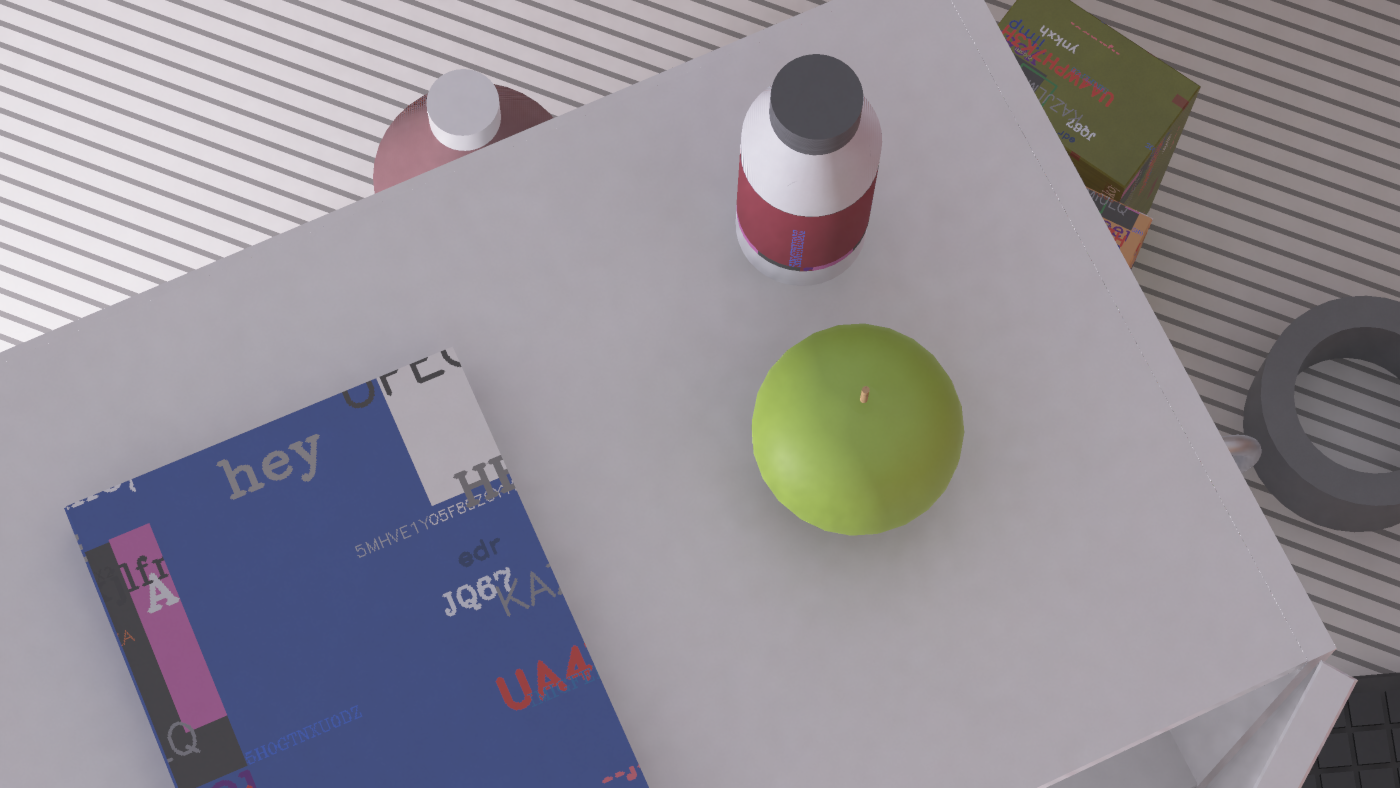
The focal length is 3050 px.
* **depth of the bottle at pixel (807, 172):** 1.0 m
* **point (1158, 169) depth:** 1.5 m
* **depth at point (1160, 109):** 1.4 m
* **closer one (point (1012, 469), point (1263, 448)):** point (1012, 469)
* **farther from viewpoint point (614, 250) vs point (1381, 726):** point (1381, 726)
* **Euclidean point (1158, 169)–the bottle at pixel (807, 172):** 0.5 m
